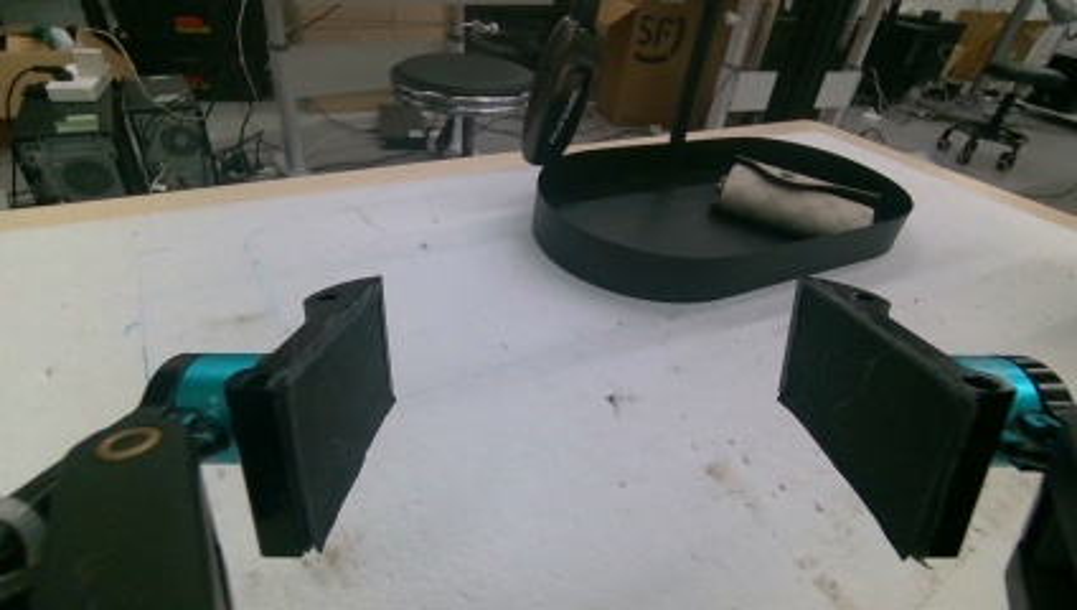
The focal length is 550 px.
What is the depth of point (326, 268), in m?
0.304
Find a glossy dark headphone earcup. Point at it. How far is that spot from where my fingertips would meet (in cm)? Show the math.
Where the fingertips would meet: pixel (585, 341), depth ~ 11.4 cm
Glossy dark headphone earcup: pixel (567, 74), depth ~ 33.7 cm
Ahead = object depth - fingertip depth = 33.7 - 11.4 = 22.3 cm
Right of the fingertips ~ 0.8 cm
Down from the fingertips ~ -14.9 cm
Straight-line distance = sqrt(ahead**2 + right**2 + down**2) = sqrt(22.3**2 + 0.8**2 + (-14.9)**2) = 26.8 cm
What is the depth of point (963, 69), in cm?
374.6
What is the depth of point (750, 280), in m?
0.322
